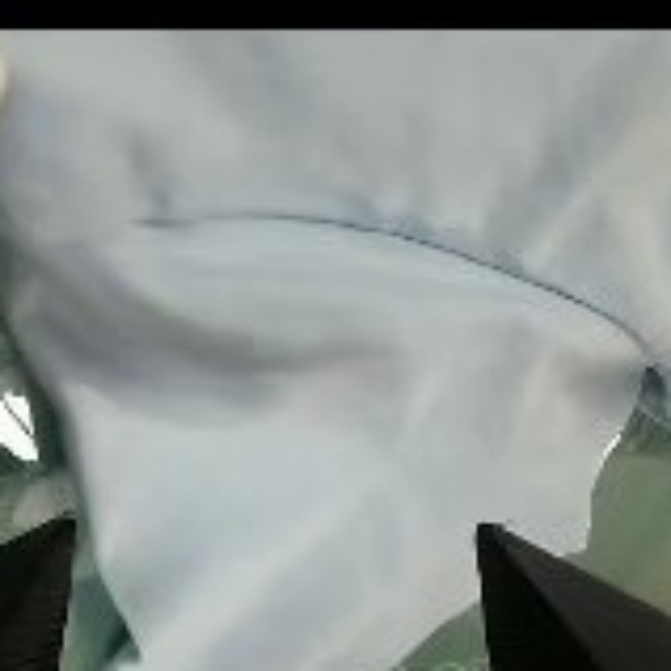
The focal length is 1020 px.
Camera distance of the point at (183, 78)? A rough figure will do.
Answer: around 148 mm
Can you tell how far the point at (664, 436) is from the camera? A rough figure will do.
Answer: around 359 mm
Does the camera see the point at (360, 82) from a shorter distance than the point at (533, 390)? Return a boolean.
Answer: true
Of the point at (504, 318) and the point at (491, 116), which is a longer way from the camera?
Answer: the point at (504, 318)
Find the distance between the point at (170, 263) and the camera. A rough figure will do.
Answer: around 163 mm
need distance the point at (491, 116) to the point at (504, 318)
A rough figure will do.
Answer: around 51 mm
